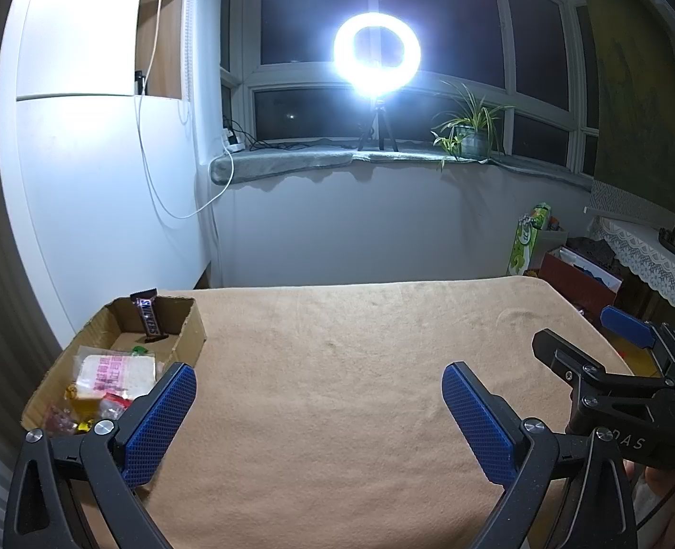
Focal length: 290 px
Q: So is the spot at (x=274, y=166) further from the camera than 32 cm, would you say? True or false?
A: true
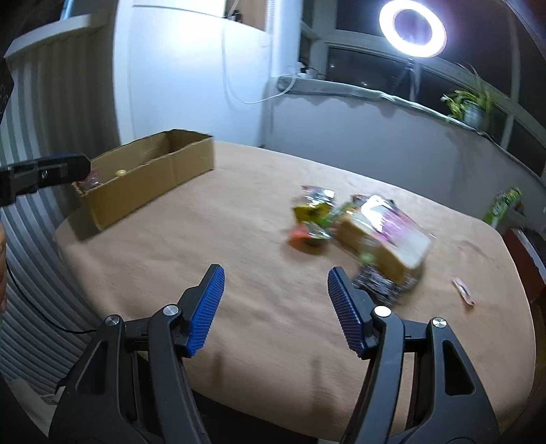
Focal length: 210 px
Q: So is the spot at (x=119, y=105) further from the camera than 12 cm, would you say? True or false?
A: true
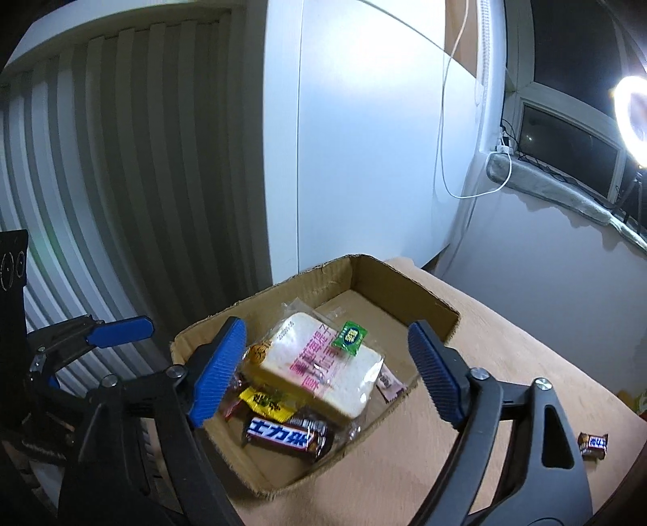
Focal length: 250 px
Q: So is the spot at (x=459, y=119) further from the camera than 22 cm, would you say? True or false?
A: true
